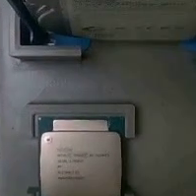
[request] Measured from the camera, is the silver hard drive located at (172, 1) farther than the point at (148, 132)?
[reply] no
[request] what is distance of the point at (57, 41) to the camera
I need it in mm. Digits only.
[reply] 198
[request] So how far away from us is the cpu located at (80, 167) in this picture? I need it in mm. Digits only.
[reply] 201
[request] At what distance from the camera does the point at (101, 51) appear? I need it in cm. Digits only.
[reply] 21.3
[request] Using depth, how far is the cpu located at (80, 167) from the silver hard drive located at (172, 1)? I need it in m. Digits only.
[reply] 0.108
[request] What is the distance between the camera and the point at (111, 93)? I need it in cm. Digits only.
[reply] 21.4
